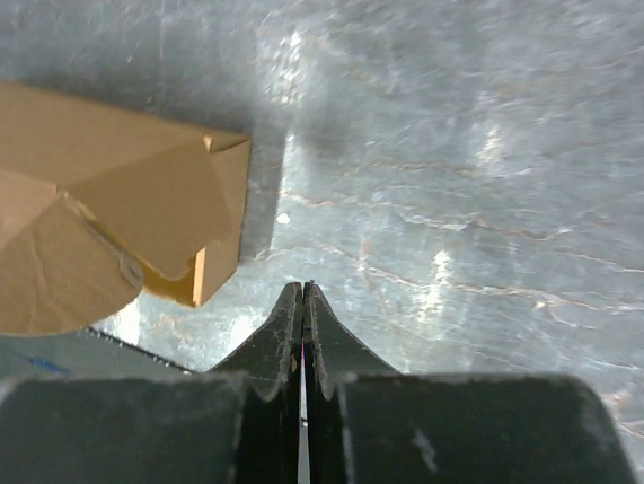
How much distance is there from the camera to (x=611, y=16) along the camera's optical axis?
0.20m

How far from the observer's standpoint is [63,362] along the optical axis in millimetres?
383

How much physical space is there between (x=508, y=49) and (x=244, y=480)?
22.9 centimetres

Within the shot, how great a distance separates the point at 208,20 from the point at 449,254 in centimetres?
19.1

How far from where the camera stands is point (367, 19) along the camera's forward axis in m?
0.22

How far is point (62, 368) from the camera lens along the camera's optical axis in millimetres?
387

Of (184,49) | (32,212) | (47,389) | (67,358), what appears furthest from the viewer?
(67,358)

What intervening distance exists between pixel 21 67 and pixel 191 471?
350mm

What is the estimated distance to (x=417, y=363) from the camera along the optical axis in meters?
0.29

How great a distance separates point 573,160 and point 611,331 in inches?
3.92

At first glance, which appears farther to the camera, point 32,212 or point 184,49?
point 184,49

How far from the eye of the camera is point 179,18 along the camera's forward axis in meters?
0.25

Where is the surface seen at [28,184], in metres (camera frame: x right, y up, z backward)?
(-0.088, 0.017, -0.128)

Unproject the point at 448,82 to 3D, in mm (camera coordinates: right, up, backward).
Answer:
(64, 80, -224)

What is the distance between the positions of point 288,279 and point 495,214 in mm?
133

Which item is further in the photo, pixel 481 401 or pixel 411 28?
pixel 411 28

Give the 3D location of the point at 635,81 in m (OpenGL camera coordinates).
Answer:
(0.143, 0.073, -0.204)

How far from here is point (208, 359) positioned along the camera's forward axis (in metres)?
0.34

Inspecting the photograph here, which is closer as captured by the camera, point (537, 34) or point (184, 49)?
point (537, 34)

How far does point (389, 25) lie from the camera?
222 millimetres

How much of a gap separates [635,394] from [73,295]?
29.3 cm

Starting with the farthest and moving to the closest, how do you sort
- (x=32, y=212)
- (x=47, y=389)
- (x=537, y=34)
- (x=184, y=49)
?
(x=184, y=49), (x=537, y=34), (x=32, y=212), (x=47, y=389)

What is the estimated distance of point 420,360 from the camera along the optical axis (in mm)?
286
